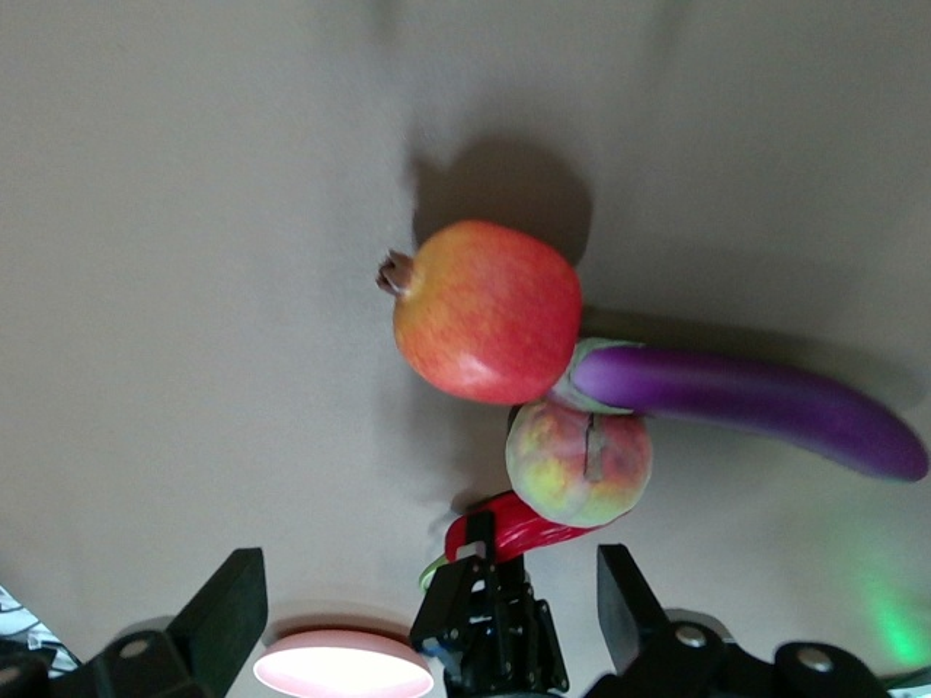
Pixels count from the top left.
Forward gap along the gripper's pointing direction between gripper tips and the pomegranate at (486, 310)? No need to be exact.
4 cm

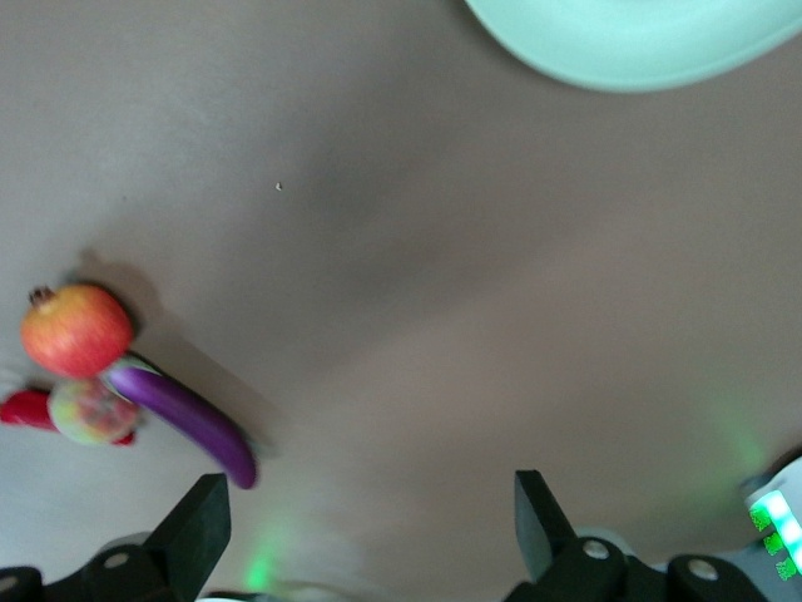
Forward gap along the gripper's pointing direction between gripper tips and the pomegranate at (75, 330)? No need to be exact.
22 cm

